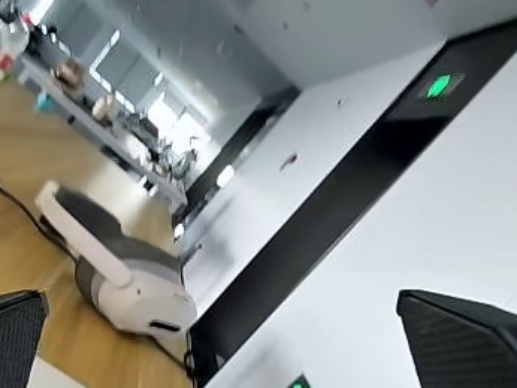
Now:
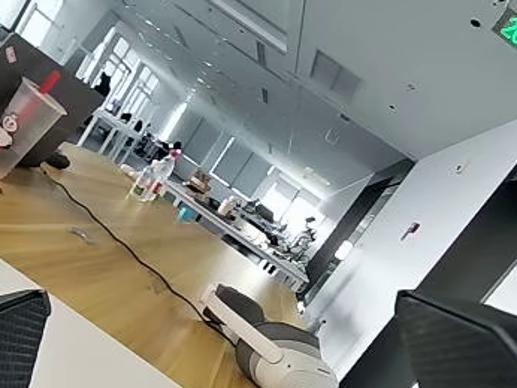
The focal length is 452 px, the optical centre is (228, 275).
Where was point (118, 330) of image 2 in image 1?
out of view
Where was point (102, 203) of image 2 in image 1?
out of view
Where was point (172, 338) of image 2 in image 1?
out of view
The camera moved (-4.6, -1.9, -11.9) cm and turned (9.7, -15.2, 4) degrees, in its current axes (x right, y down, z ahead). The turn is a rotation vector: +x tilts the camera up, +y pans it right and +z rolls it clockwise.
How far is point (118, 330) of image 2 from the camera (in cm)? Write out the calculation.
In image 1: out of view, so can't triangulate
Estimated depth ≈ 57.2 cm
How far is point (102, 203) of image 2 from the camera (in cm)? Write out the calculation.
In image 1: out of view, so can't triangulate
Estimated depth ≈ 110.5 cm
